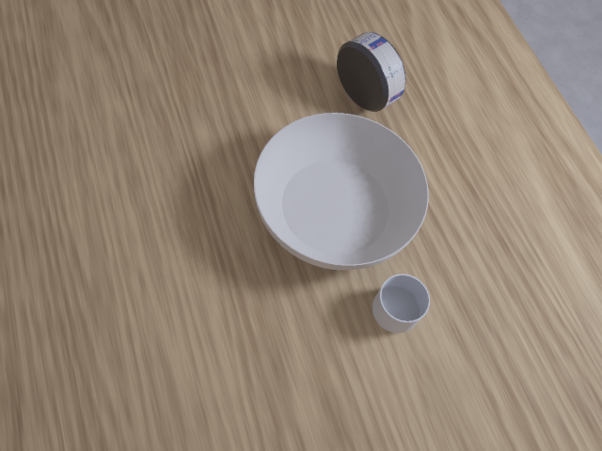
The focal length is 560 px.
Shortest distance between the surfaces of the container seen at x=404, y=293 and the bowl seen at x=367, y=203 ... 16 mm
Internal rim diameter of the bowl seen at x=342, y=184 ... 173 mm
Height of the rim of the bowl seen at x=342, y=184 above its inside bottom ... 46 mm
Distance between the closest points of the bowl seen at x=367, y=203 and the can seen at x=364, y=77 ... 39 mm
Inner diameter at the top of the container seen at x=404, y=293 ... 45 mm
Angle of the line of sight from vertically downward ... 27 degrees
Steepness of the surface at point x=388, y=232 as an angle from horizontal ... 33 degrees
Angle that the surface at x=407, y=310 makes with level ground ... 0 degrees
